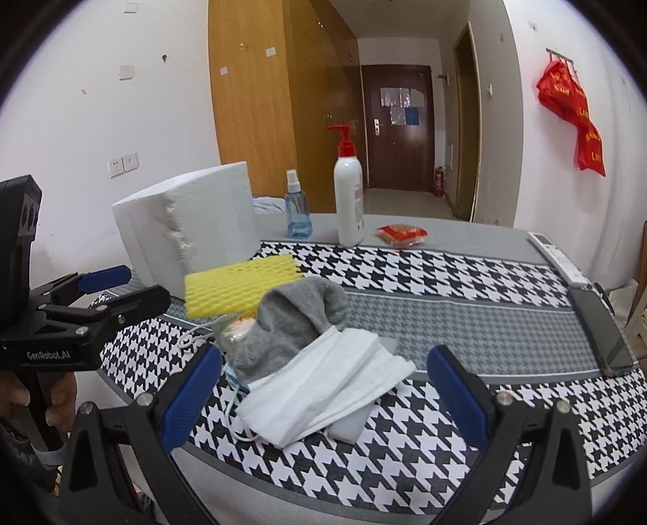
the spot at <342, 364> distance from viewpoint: 18.1 centimetres
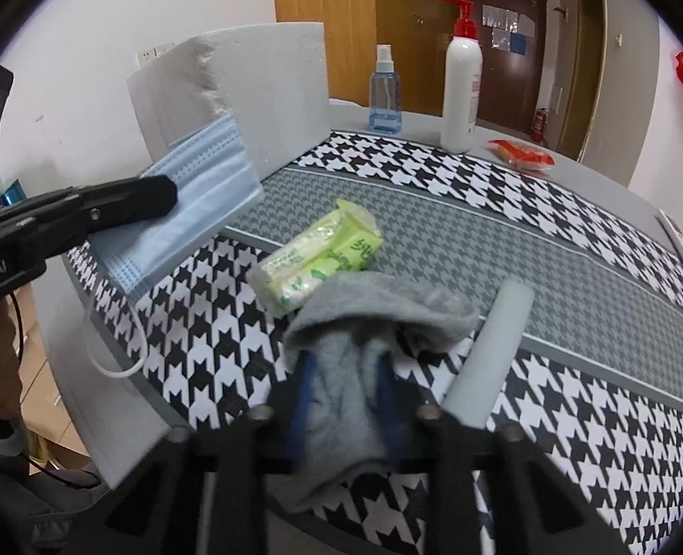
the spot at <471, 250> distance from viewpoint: 18.0 centimetres
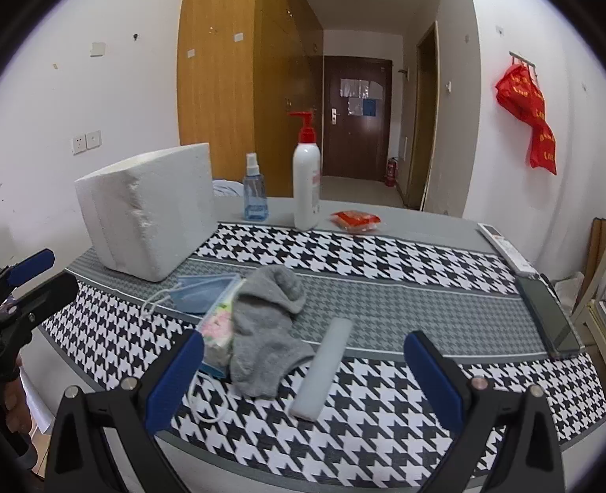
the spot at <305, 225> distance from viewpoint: 40.9 centimetres
